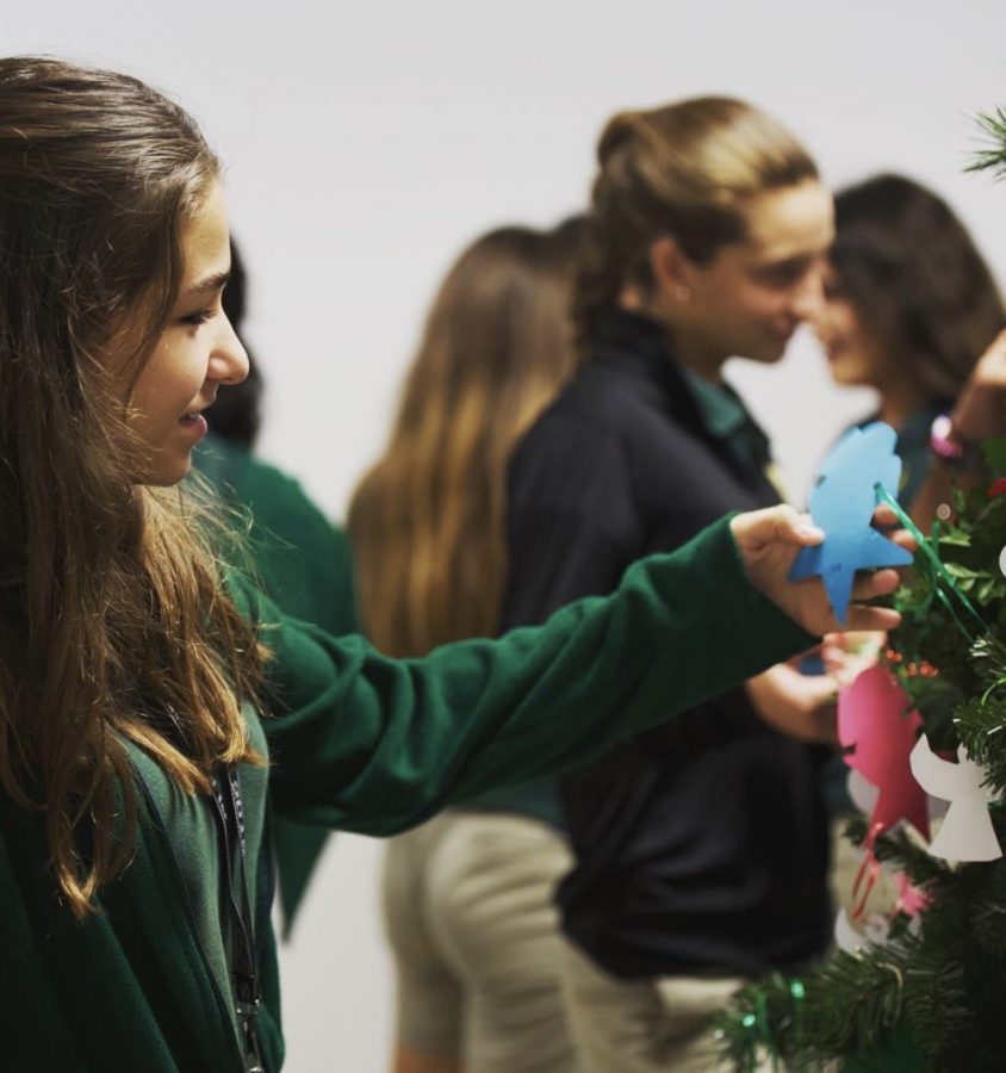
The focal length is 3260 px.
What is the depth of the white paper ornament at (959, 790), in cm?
198.1
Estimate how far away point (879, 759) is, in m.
2.135
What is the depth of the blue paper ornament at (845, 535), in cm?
209.7
